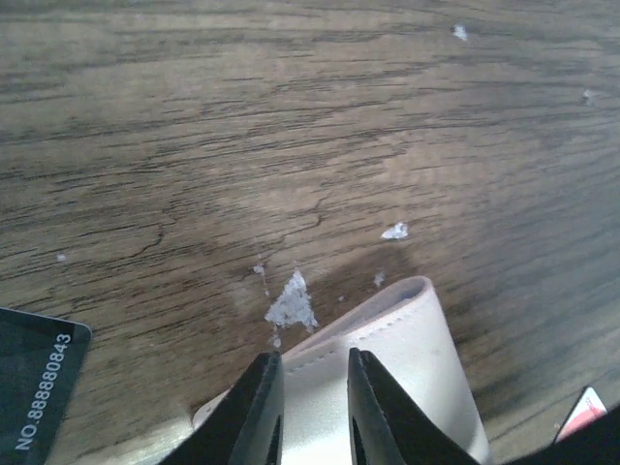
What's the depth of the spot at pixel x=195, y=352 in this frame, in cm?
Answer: That's 10.1 centimeters.
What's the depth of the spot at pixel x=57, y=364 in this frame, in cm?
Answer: That's 8.8 centimeters.
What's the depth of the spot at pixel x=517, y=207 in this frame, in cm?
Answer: That's 15.0 centimeters.
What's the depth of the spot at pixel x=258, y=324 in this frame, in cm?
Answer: That's 10.8 centimeters.
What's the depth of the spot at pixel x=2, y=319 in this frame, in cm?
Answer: That's 8.3 centimeters.
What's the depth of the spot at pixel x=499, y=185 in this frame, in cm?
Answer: That's 14.5 centimeters.
